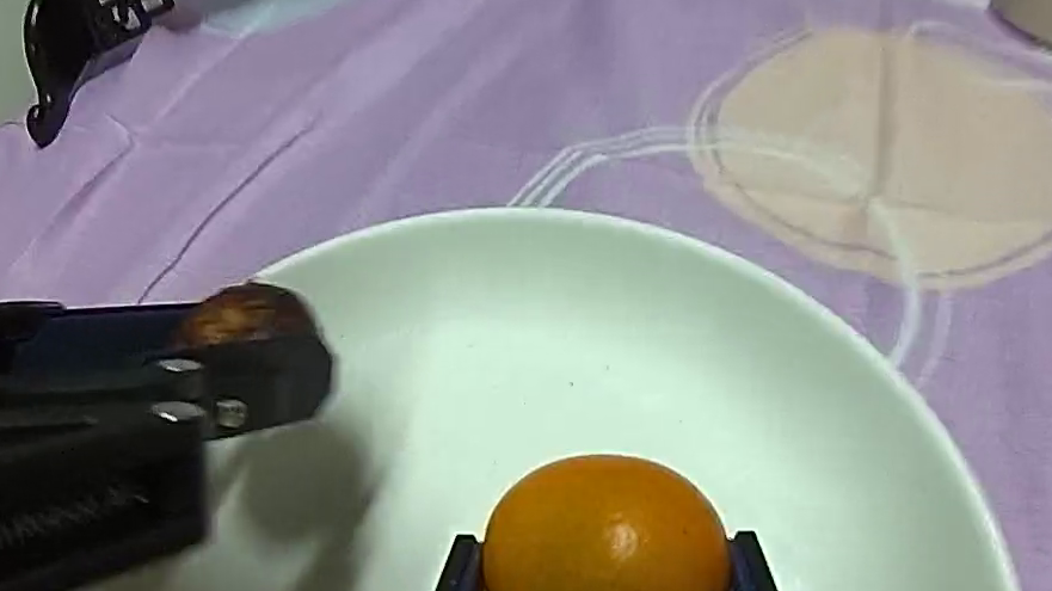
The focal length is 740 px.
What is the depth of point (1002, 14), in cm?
30.7
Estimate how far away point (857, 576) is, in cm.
15.5
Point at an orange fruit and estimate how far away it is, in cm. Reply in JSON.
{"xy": [604, 558], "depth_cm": 10.2}
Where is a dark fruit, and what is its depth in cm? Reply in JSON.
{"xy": [250, 312], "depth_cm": 15.1}
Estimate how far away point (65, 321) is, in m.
0.13
